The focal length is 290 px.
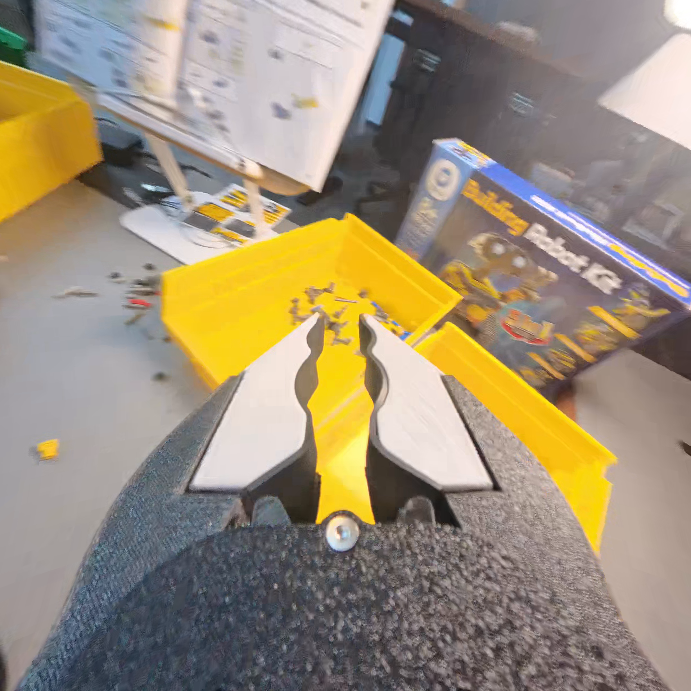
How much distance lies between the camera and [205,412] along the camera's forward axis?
0.265 ft

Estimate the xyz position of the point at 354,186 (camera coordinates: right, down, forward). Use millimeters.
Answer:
(73, -1265, 2303)

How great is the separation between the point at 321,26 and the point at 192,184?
394 millimetres

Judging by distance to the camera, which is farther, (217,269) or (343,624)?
(217,269)

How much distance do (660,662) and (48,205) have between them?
2.829 ft

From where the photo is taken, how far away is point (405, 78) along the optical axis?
1.781 meters

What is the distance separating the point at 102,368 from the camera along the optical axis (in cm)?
31.4

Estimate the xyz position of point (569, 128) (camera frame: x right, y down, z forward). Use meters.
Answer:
(0.241, -0.234, 0.312)

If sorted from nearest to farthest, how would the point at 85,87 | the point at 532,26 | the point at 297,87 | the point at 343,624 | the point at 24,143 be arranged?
the point at 343,624
the point at 297,87
the point at 85,87
the point at 24,143
the point at 532,26

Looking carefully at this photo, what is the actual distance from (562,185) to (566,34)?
243 mm

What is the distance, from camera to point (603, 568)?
269mm

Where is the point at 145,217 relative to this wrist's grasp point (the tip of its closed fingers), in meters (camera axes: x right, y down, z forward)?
(-0.320, -0.191, 0.313)

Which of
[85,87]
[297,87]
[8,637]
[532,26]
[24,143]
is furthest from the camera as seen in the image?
[532,26]

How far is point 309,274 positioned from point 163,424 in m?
0.279

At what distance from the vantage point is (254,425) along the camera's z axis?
77 mm

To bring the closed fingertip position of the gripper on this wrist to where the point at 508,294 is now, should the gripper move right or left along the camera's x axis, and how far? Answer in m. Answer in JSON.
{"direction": "right", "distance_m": 0.208}

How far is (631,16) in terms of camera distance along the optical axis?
0.280 m

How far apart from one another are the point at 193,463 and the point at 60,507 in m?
0.284

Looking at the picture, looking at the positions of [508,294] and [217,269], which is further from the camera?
[508,294]

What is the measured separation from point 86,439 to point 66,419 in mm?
31

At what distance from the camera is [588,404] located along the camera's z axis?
385 millimetres

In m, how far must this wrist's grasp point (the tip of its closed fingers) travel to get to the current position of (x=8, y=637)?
0.312

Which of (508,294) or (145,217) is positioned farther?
(145,217)

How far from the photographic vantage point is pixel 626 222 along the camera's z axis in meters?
0.293

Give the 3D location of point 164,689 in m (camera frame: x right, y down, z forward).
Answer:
(-0.023, 0.043, 0.036)

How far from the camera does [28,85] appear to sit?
0.456 metres

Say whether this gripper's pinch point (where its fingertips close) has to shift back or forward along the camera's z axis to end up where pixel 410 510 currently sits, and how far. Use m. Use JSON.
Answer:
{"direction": "back", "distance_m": 0.095}
